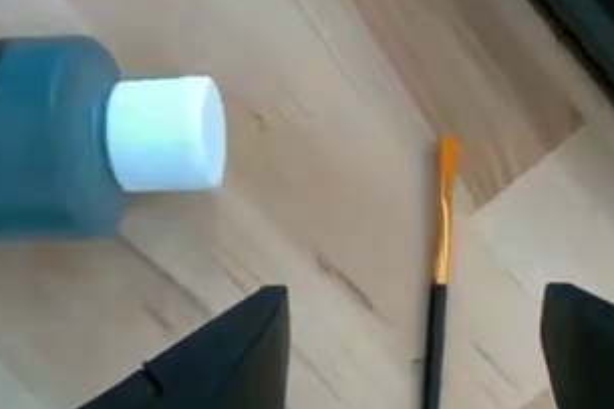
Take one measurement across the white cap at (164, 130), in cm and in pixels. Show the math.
Actual size ≈ 2.6 cm
Edge pixels: (163, 79), (167, 190)
Size in the image = √((167 − 163)² + (190 − 79)²) = 111 px
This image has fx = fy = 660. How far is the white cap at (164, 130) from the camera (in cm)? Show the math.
Distance = focal length × actual size / size in the image = 660 × 2.6 / 111 = 15.5 cm
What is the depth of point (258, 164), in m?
0.19
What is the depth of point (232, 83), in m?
0.18
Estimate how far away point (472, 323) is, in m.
0.19
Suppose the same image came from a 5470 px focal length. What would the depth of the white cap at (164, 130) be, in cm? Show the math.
Distance = focal length × actual size / size in the image = 5470 × 2.6 / 111 = 128.1 cm
